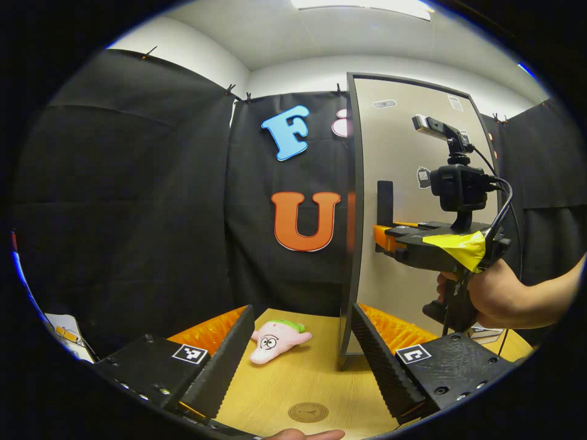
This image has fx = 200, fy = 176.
Q: Tell me the distance from the viewpoint to pixel <430, 207>.
A: 29.9 cm
Q: How far back from the lens is pixel <219, 303>?
A: 79.9 cm
Q: In this picture, how far from the camera is the door seen at <408, 183>?
A: 31.4 cm
Q: Assess if pixel <159, 254> is at a larger distance from the camera than the handle seen at <384, 201>.
A: yes
Q: Is it pixel <375, 93> or pixel <170, 137> that's closer to the camera?
A: pixel <375, 93>
